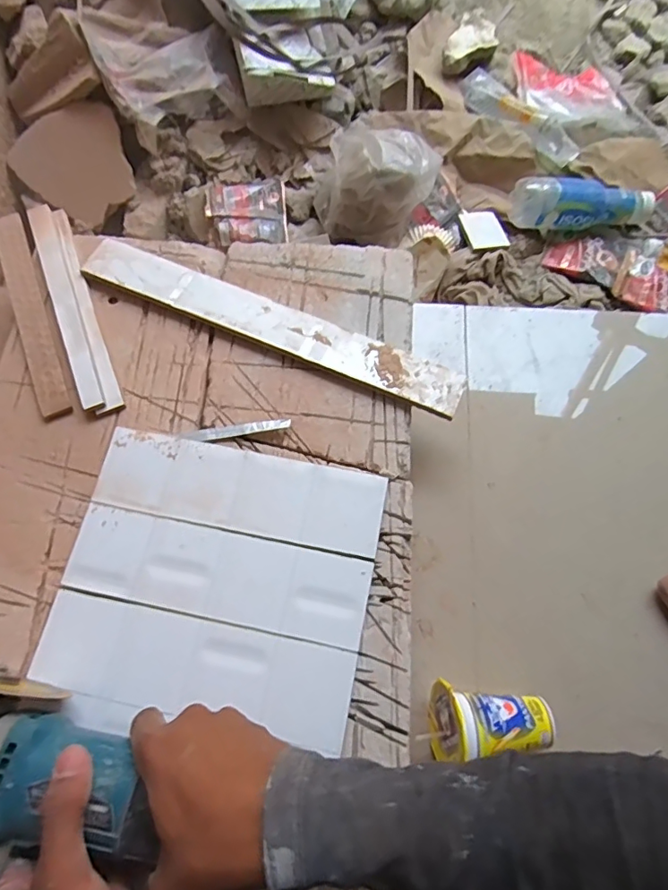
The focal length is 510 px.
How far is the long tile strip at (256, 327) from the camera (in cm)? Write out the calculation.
Edges: (93, 252), (459, 398)
Actual size ≈ 38.4 cm
Size in pixels = √((459 - 93)² + (398 - 252)²) = 394 px
Distance = focal length × actual size / size in pixels = 510 × 38.4 / 394 = 49.7 cm
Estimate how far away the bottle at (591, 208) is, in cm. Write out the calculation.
Edges: (510, 204), (656, 204)
Actual size ≈ 19.2 cm
Size in pixels = 656 - 510 = 146 px
Distance = focal length × actual size / size in pixels = 510 × 19.2 / 146 = 67.1 cm
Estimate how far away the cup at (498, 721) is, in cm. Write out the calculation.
Edges: (428, 721), (554, 721)
Actual size ≈ 10.5 cm
Size in pixels = 554 - 428 = 126 px
Distance = focal length × actual size / size in pixels = 510 × 10.5 / 126 = 42.5 cm
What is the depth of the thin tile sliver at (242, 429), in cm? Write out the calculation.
Edges: (184, 438), (291, 423)
Actual size ≈ 9.9 cm
Size in pixels = √((291 - 184)² + (438 - 423)²) = 108 px
Distance = focal length × actual size / size in pixels = 510 × 9.9 / 108 = 46.8 cm
